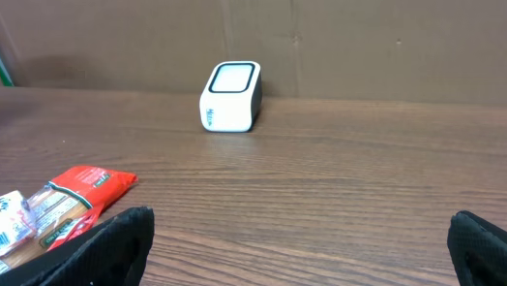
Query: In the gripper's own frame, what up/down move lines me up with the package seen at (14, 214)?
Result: down 13.8cm
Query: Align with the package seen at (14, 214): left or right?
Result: left
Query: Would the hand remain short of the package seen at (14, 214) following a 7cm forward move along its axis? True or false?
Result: true
